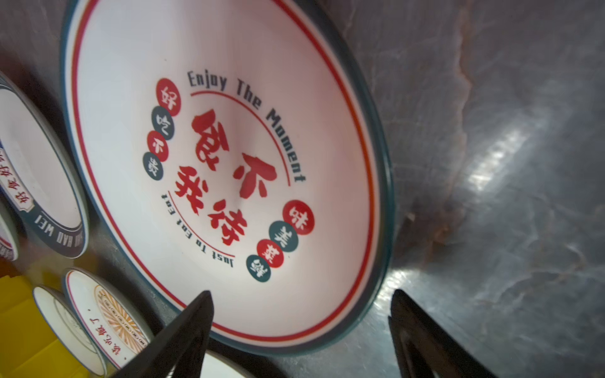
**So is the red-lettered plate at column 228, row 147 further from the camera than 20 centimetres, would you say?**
nope

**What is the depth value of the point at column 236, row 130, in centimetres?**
Approximately 10.8 centimetres.

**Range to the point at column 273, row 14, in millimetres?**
Roughly 84 millimetres from the viewpoint.

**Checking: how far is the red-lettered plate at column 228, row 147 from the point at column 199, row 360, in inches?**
roughly 3.5 inches

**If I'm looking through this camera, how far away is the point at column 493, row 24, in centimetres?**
Estimated at 6.4 centimetres.

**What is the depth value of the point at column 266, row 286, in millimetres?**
The depth is 135 millimetres.

